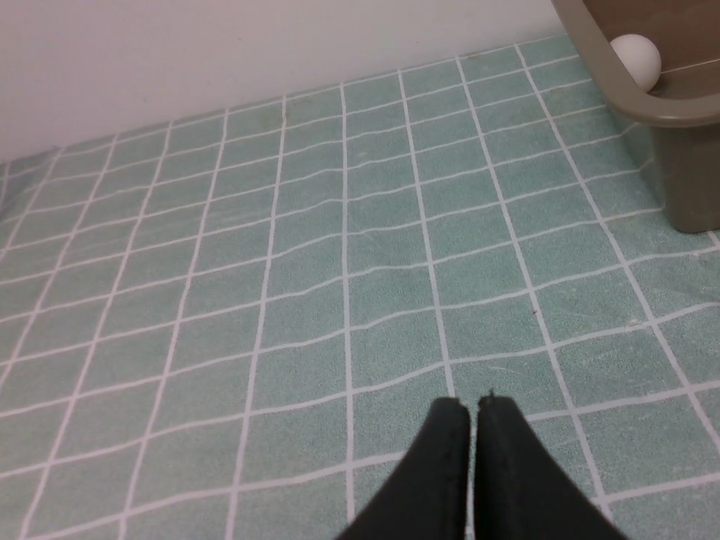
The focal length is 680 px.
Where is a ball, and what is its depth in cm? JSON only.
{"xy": [639, 55], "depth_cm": 41.4}
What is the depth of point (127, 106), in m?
0.540
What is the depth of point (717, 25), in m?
0.442
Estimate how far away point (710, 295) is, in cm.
31.0
